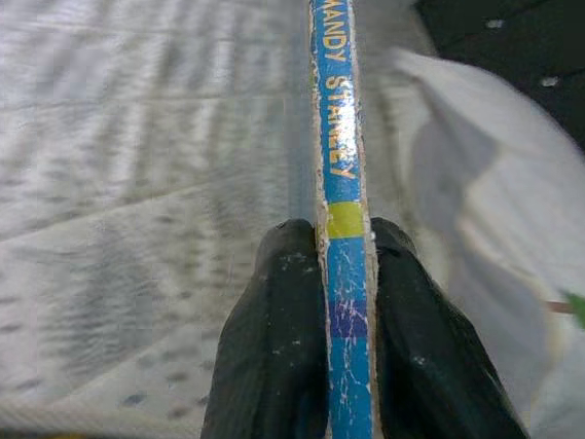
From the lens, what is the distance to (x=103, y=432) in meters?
0.234

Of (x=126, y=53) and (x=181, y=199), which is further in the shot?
(x=126, y=53)

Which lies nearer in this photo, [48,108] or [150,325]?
[150,325]

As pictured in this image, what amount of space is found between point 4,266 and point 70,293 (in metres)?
0.039

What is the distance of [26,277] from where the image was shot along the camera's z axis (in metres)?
0.254

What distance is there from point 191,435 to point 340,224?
237 millimetres

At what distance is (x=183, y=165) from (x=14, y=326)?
182 mm

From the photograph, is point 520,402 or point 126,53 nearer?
point 520,402

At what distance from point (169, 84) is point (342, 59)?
376 mm

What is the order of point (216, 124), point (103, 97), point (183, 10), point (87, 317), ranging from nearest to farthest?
point (87, 317), point (103, 97), point (216, 124), point (183, 10)

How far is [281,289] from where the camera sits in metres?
0.065

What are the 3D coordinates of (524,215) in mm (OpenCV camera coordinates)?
(237, -4, 418)

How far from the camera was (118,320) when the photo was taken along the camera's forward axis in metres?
0.269

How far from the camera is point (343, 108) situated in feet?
0.270

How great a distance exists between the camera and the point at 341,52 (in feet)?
0.289

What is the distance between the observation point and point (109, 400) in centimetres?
24.3

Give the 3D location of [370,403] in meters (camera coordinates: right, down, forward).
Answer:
(0.012, 0.028, 0.063)

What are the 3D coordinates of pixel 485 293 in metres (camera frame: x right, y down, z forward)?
(0.184, 0.071, 0.393)

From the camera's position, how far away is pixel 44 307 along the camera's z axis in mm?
250

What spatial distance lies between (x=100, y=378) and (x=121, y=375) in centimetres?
1.2

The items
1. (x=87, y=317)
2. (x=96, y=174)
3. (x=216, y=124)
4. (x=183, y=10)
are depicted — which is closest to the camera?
(x=87, y=317)

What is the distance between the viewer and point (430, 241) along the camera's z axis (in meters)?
0.492

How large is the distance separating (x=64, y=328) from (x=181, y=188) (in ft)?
0.475
